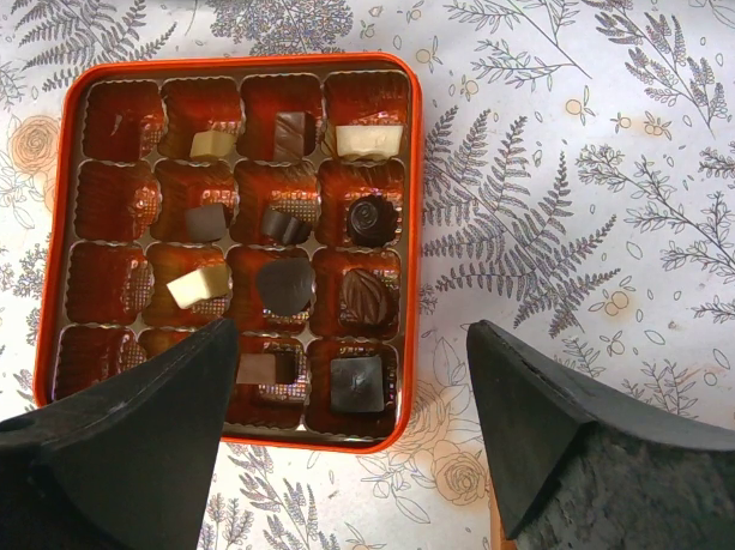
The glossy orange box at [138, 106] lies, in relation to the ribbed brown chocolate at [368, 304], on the left side of it in the image.
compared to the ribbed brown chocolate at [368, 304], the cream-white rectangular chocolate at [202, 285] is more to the left in this shot.
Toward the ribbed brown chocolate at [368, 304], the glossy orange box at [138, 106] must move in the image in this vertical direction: down.
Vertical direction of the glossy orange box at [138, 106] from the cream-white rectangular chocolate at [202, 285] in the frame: up
